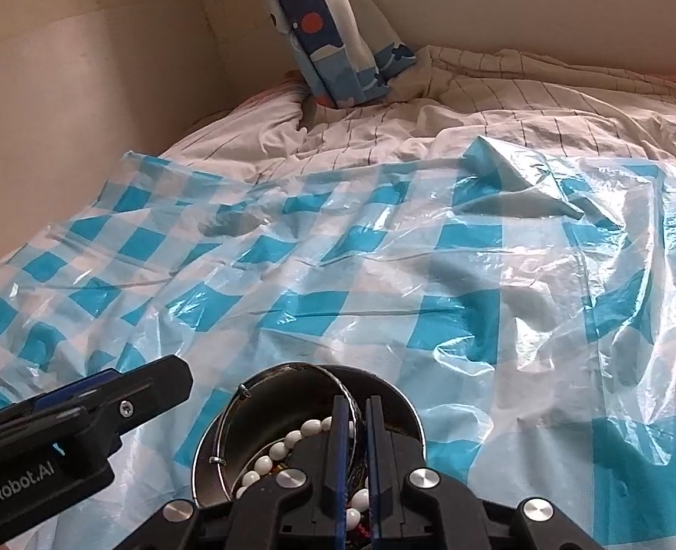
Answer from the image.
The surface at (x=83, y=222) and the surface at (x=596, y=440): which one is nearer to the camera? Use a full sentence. Measured from the camera, the closer of the surface at (x=83, y=222) and the surface at (x=596, y=440) is the surface at (x=596, y=440).
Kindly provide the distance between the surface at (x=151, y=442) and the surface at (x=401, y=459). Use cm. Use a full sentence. The distance separating the surface at (x=151, y=442) and the surface at (x=401, y=459) is roughly 19.0 centimetres.
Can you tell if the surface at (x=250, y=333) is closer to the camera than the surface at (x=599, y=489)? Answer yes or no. No
